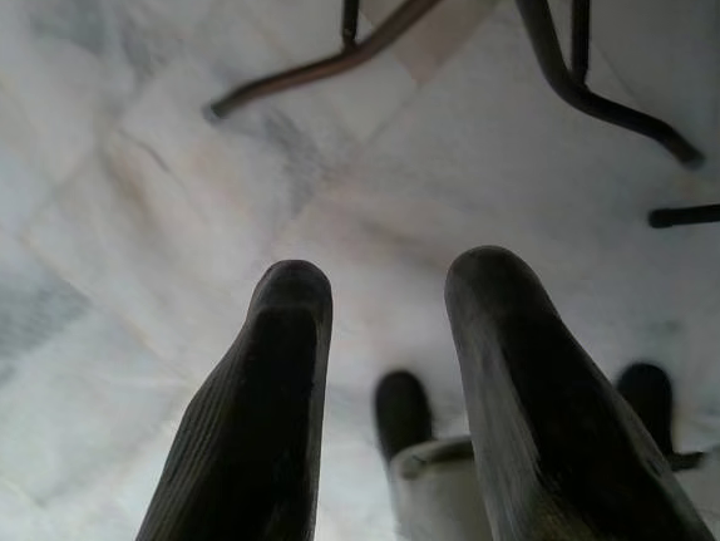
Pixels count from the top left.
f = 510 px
The camera depth at the tiled floor at (x=99, y=211) is 68 cm.
The spot at pixel (x=54, y=380) lies at roughly 67 cm from the camera.
Comparing the spot at pixel (x=10, y=501) and the spot at pixel (x=267, y=362), the more distant object is the spot at pixel (x=10, y=501).
The real-world distance between the spot at pixel (x=167, y=82) and the tiled floor at (x=99, y=211) is approximately 20 cm.
The camera is separated from the spot at pixel (x=248, y=270) by 67 cm.
The range from the camera to the spot at pixel (x=167, y=82) is 70 cm.
The range from the camera to the spot at pixel (x=169, y=326) is 67 cm.
